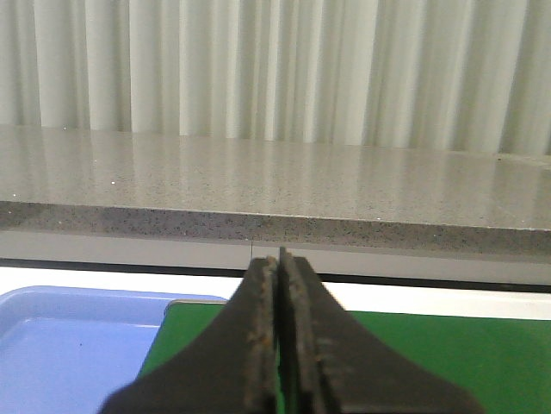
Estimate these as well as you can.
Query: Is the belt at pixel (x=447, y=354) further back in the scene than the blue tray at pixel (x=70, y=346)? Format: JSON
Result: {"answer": false}
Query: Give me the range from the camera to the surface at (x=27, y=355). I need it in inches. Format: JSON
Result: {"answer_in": 16.0}
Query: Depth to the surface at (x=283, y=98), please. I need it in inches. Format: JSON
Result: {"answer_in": 42.7}
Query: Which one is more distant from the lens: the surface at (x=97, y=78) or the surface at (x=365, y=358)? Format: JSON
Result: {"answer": "surface at (x=97, y=78)"}
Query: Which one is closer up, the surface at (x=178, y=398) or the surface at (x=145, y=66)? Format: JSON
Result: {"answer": "surface at (x=178, y=398)"}
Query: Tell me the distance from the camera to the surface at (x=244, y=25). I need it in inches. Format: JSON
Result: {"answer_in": 41.0}
